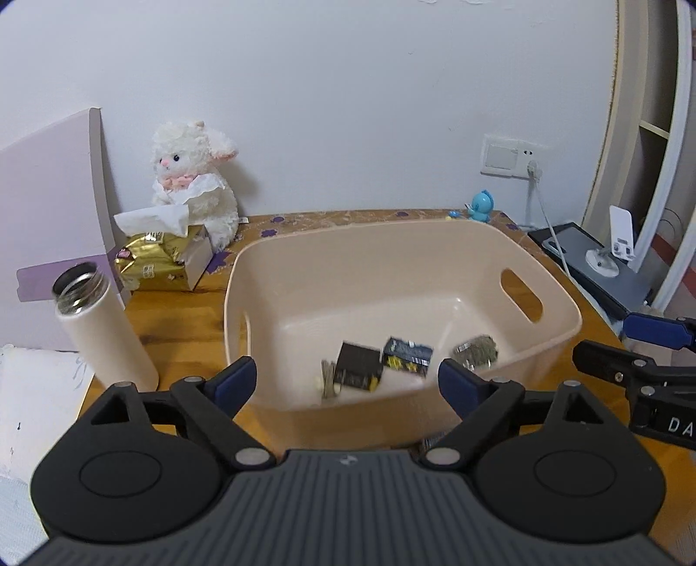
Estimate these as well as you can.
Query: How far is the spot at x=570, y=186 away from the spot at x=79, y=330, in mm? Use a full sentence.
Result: The straight-line distance between the spot at x=570, y=186 and the spot at x=79, y=330 is 981mm.
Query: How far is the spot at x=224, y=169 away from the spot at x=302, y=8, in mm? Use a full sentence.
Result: The straight-line distance between the spot at x=224, y=169 and the spot at x=302, y=8 is 336mm.
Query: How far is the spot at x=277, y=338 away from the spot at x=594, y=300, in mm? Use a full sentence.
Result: The straight-line distance between the spot at x=277, y=338 and the spot at x=594, y=300 is 616mm.
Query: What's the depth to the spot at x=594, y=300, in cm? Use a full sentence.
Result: The spot at x=594, y=300 has a depth from the camera of 53.8cm.
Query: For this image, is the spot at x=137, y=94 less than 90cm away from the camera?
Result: yes
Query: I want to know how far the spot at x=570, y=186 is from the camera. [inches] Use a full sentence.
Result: The estimated depth of the spot at x=570, y=186 from the camera is 26.8in.
